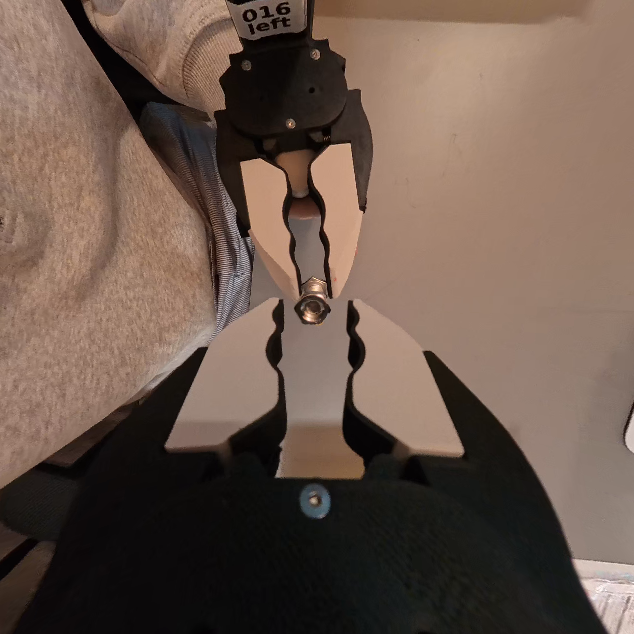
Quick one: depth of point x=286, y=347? Depth: 32.9 centimetres.
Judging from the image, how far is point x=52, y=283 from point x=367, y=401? I'd say 27.3 centimetres.
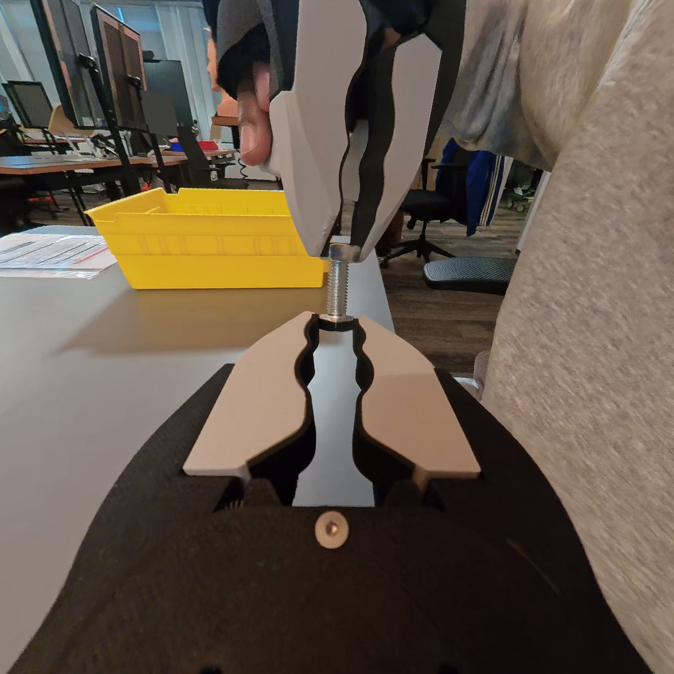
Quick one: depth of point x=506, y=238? Depth: 332.9 centimetres.
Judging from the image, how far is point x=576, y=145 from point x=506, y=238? I'd say 380.4 centimetres.
